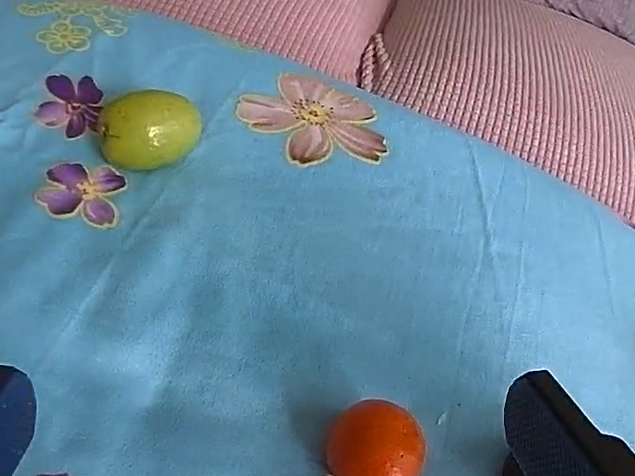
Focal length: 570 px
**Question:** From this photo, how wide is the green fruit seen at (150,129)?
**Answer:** Approximately 5.0 cm.

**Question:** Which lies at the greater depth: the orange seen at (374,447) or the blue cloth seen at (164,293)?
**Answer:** The blue cloth.

